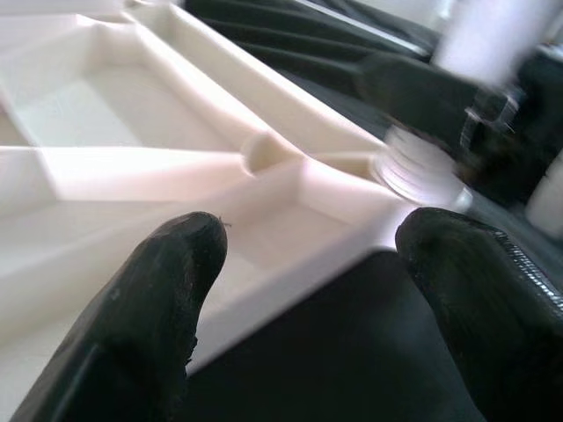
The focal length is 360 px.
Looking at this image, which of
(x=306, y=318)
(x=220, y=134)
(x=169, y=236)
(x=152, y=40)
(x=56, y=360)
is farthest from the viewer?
(x=152, y=40)

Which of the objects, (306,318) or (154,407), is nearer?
(154,407)

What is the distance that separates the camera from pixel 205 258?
3.35 inches

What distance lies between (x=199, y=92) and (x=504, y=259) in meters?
0.223

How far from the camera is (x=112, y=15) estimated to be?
1.056 ft

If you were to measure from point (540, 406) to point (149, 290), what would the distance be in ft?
0.222

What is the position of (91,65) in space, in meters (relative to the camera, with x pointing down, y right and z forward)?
(-0.117, -0.152, 0.280)

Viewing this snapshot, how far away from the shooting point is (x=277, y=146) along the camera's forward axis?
194 millimetres

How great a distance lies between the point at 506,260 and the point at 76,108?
0.859 feet

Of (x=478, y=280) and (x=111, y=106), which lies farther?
(x=111, y=106)

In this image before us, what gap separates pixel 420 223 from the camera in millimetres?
90

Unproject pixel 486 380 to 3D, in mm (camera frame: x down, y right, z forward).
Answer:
(31, 38, 66)

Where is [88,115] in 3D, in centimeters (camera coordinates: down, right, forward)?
(-6.4, -12.9, 23.3)

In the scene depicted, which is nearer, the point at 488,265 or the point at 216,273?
the point at 488,265

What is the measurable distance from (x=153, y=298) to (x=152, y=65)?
10.50 inches

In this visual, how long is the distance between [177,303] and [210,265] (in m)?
0.022

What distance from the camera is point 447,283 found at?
7.6 centimetres

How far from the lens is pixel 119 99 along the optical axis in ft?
0.818

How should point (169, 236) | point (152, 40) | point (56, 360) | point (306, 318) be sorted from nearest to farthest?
point (56, 360)
point (169, 236)
point (306, 318)
point (152, 40)

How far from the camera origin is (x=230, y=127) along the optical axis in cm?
22.0

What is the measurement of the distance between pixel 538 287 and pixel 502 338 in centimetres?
1.1

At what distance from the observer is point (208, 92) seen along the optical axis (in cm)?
23.7

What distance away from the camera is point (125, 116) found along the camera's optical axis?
0.235 m
